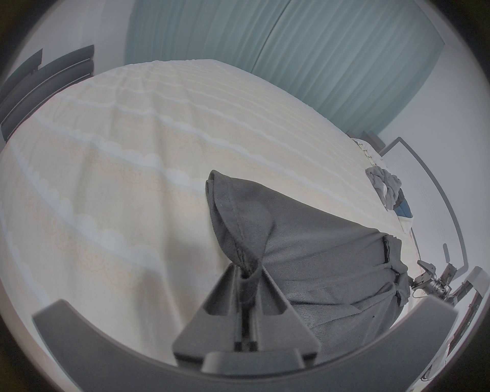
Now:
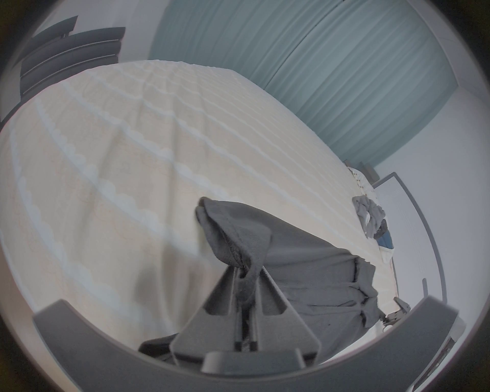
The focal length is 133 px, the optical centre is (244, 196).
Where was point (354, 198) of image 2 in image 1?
[367, 170]
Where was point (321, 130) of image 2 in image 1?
[317, 105]
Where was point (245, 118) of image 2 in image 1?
[239, 102]
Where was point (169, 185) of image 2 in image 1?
[163, 202]
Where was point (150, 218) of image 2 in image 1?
[147, 255]
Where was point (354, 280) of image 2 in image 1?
[386, 260]
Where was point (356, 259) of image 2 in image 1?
[384, 237]
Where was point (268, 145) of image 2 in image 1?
[272, 127]
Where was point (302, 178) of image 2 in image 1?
[316, 158]
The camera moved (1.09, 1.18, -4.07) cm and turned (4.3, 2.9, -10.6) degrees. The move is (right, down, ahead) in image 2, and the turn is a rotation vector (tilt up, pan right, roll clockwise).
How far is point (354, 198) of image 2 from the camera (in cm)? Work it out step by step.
In image 1: (367, 170)
Lens distortion: too large to triangulate
Estimated depth ≈ 57.3 cm
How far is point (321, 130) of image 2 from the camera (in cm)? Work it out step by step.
In image 1: (317, 105)
Lens distortion: too large to triangulate
Estimated depth ≈ 124.8 cm
